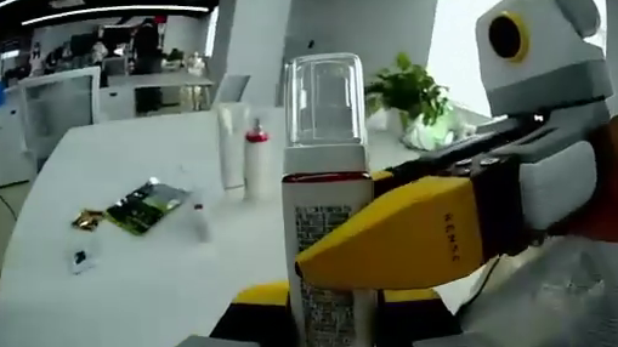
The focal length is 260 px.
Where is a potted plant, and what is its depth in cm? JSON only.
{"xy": [404, 89], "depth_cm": 105.1}
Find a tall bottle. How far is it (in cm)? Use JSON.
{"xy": [327, 180], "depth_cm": 7.5}
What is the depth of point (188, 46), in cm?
456.9
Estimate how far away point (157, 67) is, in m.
2.796
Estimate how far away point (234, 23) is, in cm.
230.5
